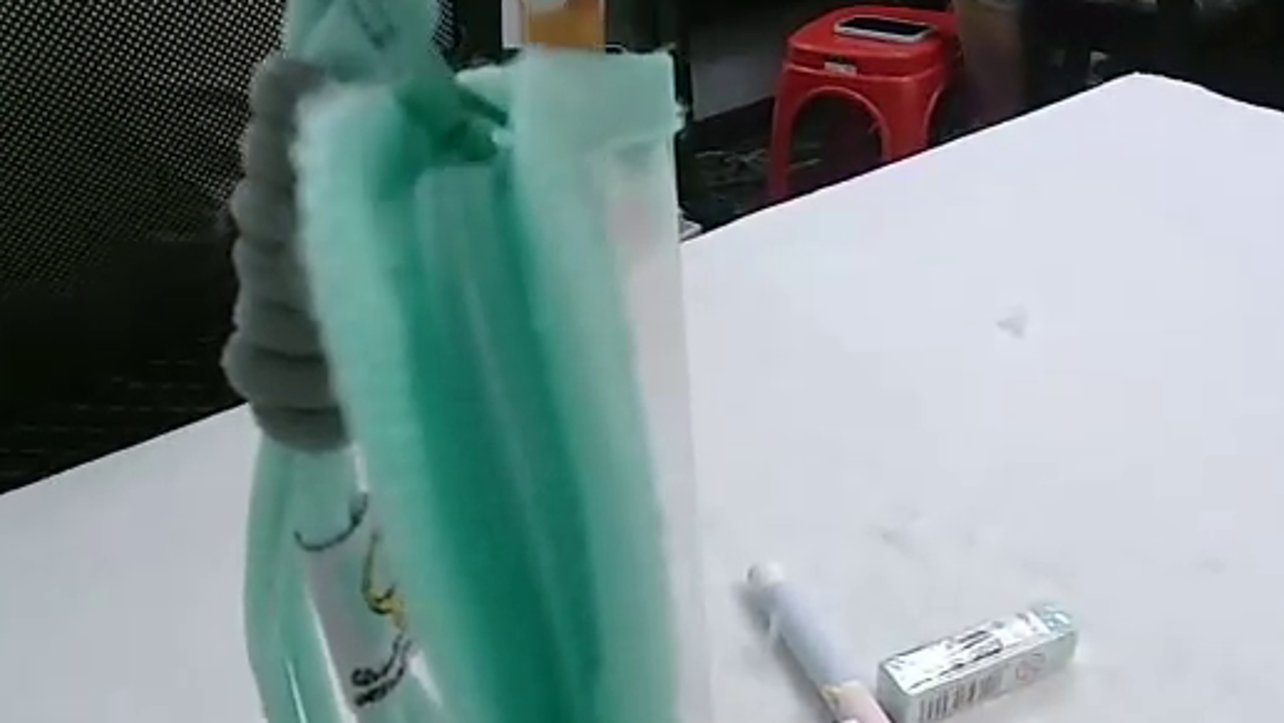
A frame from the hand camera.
- How wide is the small box where the fingers would close on it? (in cm) No need to be exact. Just the number.
= 2
- I'm wondering how far the small box located at column 979, row 667 is from the teal pouch located at column 522, row 545. (in cm) No need to be exact. Just the number.
= 26
- Please tell me how long the small box is. (in cm) No need to be exact. Just the number.
= 6
- Depth check: which is nearer the camera, the teal pouch or the small box?
= teal pouch
